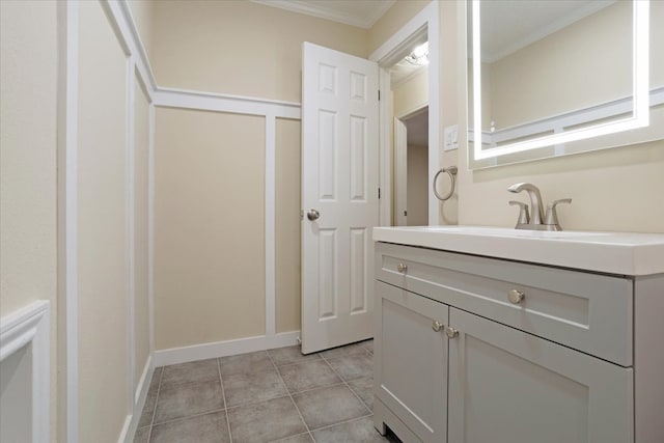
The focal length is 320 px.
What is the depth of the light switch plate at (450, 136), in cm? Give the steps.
Edge pixels: (451, 125), (451, 150)
Actual size ~ 13.1 cm
Apparent size = 150 - 125 = 25 px
Distance = focal length * actual size / apparent size = 320 * 13.1 / 25 = 167.7 cm
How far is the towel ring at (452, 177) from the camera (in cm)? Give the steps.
Edge pixels: (446, 167), (441, 201)
Actual size ~ 17.6 cm
Apparent size = sqrt((446 - 441)**2 + (201 - 167)**2) = 34 px
Distance = focal length * actual size / apparent size = 320 * 17.6 / 34 = 165.6 cm
